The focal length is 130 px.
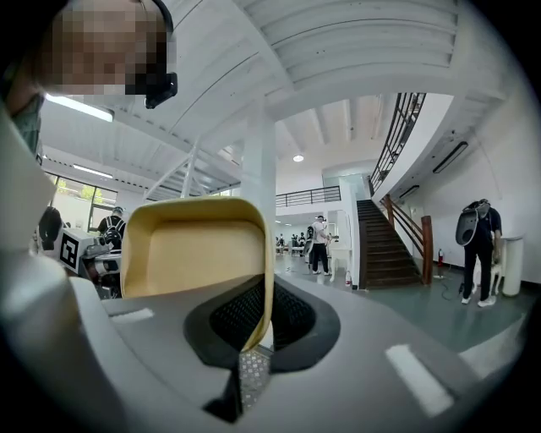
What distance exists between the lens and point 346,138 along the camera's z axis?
15.252 feet

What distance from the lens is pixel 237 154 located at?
4373mm

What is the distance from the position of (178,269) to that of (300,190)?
6101 mm

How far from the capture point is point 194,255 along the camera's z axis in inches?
5.27

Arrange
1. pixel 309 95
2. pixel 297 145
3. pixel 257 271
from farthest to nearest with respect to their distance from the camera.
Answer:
1. pixel 297 145
2. pixel 309 95
3. pixel 257 271

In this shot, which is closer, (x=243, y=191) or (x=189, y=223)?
(x=189, y=223)

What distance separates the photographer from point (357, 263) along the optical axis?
1.998m

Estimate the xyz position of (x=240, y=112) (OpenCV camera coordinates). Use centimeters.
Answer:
(-36.8, -131.0, 140.9)

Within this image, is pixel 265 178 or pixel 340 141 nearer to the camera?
pixel 265 178

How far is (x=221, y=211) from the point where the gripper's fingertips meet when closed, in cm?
7.6

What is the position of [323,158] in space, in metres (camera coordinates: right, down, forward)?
(2.526, -2.519, 5.408)

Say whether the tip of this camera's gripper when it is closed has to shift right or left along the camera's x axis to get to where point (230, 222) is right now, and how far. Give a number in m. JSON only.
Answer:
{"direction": "left", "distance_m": 0.036}

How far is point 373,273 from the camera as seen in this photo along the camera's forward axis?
1936mm

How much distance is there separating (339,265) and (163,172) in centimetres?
540.0

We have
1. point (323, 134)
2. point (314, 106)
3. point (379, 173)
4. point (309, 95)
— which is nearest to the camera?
point (309, 95)

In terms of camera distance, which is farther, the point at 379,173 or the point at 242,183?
the point at 379,173

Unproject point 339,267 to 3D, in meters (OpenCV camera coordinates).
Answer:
(1.926, 1.490, 3.082)

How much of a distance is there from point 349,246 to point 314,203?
10.302ft

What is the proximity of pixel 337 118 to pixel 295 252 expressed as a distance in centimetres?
571.2

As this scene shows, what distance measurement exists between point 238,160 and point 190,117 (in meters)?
3.106

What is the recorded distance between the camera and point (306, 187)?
18.944 feet

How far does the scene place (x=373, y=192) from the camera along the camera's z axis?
424.8cm

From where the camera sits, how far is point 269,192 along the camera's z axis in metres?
1.064

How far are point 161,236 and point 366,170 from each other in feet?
20.569

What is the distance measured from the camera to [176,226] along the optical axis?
0.465 ft

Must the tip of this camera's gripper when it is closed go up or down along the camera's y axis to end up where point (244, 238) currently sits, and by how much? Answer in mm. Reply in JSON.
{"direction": "up", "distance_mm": 26}

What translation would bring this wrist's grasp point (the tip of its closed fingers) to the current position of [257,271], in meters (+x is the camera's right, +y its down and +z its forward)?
(-0.005, 0.008, 0.020)
